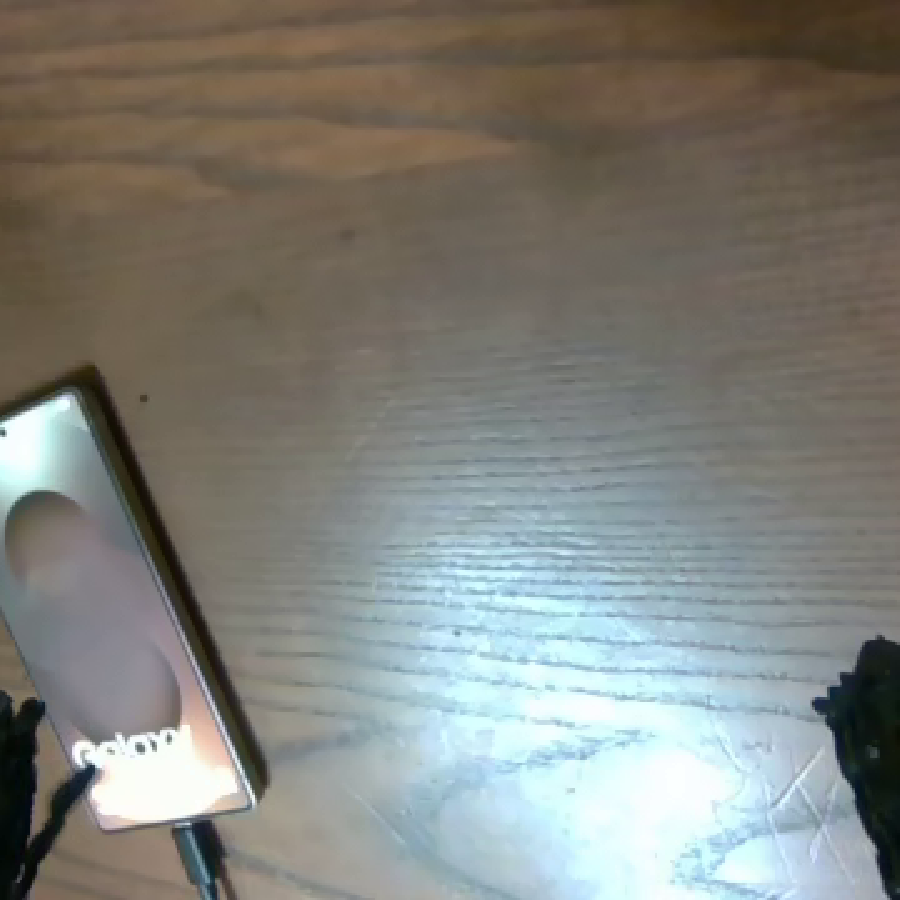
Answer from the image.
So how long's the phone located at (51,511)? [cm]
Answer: 16.0
